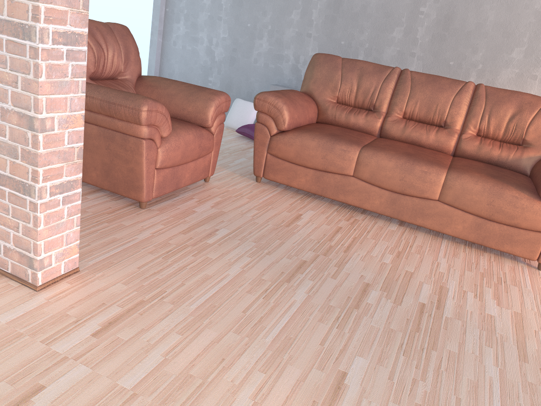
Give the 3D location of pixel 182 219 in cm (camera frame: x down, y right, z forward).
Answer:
(9, -49, 260)

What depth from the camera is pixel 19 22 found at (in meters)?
1.46

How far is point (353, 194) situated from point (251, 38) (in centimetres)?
263

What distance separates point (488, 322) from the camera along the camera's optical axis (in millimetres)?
2133

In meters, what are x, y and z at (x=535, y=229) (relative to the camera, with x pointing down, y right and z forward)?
(0.16, 1.56, 2.75)

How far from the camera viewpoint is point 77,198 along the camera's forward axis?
1799 mm

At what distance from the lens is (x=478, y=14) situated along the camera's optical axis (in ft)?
13.5

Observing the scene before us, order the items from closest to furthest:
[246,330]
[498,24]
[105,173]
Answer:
1. [246,330]
2. [105,173]
3. [498,24]

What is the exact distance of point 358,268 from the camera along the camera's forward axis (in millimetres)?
2410

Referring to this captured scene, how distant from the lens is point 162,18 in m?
5.35

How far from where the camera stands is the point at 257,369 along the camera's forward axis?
5.12 feet

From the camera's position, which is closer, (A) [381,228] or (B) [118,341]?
(B) [118,341]

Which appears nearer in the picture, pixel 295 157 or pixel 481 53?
pixel 295 157

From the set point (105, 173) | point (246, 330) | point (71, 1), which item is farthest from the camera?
point (105, 173)

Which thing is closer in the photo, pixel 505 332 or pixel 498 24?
pixel 505 332

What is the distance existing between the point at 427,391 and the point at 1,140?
1.71 metres

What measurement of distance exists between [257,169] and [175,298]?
1.69 metres

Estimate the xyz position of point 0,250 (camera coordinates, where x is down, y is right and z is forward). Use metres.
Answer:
(0.18, -1.03, 1.78)

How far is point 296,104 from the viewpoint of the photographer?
3.40 m

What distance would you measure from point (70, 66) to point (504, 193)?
2.41 m

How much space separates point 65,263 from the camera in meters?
1.84

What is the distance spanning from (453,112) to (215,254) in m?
2.17

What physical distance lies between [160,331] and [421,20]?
151 inches
